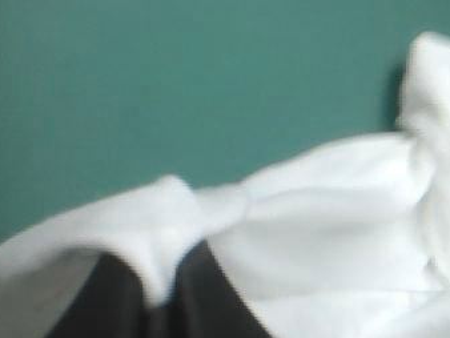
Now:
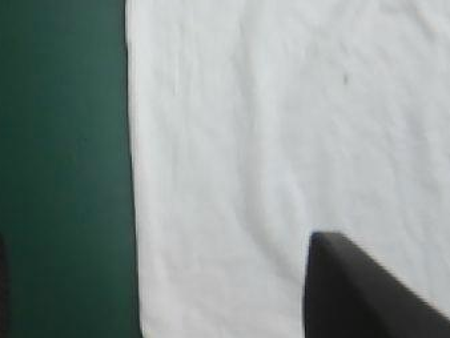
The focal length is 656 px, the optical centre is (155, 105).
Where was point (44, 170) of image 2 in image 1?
out of view
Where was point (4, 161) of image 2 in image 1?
out of view
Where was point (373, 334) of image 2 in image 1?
on the gripper
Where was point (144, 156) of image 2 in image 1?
out of view
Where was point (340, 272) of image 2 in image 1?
on the gripper
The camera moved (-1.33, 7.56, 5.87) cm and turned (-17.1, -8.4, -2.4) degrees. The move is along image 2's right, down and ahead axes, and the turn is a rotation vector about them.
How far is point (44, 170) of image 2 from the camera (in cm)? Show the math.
In image 1: out of view, so can't triangulate
Depth by eye ≈ 34.7 cm
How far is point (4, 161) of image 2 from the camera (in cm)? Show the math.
In image 1: out of view, so can't triangulate
Depth by eye ≈ 34.6 cm
